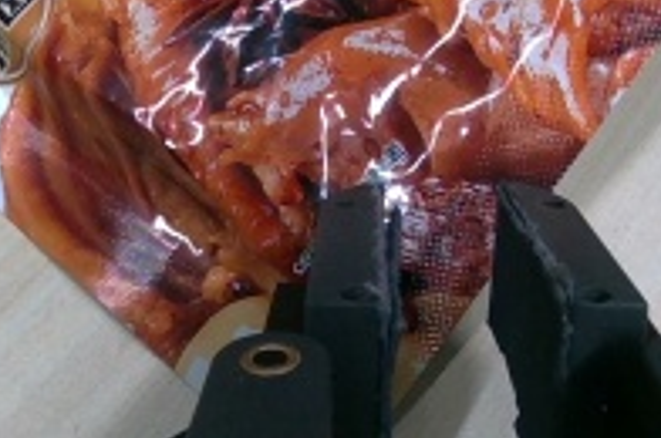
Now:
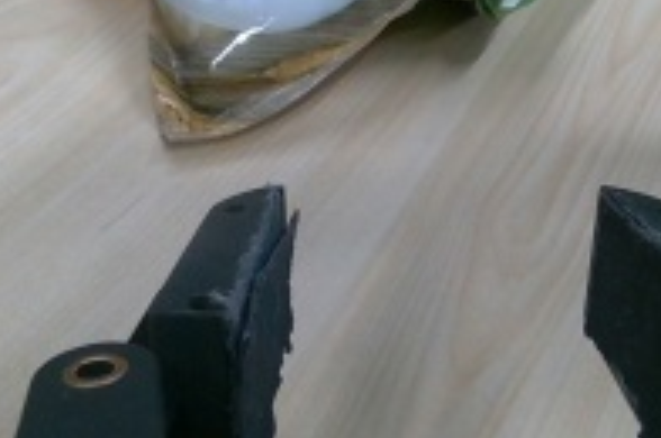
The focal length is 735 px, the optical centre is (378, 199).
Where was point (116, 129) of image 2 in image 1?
out of view
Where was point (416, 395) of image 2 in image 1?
out of view
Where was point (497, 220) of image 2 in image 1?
out of view
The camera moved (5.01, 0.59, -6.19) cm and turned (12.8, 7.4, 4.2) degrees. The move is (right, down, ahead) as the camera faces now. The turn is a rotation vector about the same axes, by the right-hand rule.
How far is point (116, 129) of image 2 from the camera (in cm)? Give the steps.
Match in image 1: out of view, so can't triangulate
Estimated depth ≈ 21.9 cm
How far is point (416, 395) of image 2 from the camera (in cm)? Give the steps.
Match in image 1: out of view, so can't triangulate
Estimated depth ≈ 18.1 cm
